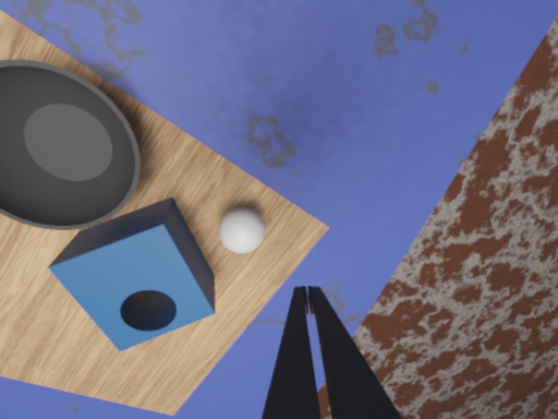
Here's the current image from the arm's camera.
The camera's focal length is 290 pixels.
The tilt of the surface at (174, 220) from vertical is 0°.
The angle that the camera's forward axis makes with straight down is 27°.
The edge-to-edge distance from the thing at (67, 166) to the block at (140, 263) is 0.01 meters.
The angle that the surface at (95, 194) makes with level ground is 47°.
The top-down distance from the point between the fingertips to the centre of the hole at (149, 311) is 0.12 meters.
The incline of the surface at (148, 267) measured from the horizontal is 0°.
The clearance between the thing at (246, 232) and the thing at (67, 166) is 0.07 meters.
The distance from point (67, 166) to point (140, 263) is 0.09 meters.
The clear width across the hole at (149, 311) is 0.04 meters.
